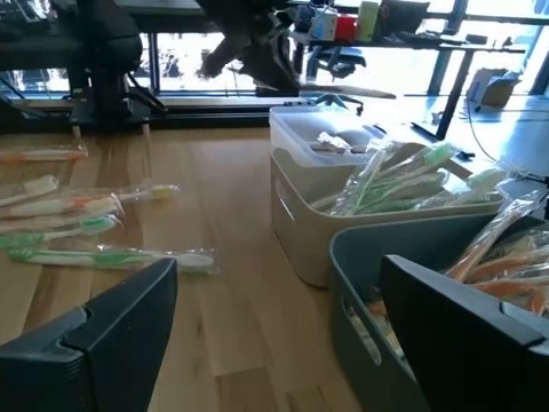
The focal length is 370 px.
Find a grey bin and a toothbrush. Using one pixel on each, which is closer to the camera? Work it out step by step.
Grey bin: pixel (430, 240), depth ≈ 29.7 cm
Toothbrush: pixel (114, 259), depth ≈ 33.5 cm
Compare the depths: 29.7 < 33.5
Closer to the camera: grey bin
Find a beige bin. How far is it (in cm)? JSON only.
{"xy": [305, 228], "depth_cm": 30.1}
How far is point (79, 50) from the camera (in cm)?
55.0
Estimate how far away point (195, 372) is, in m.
0.25
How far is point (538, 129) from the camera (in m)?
3.45
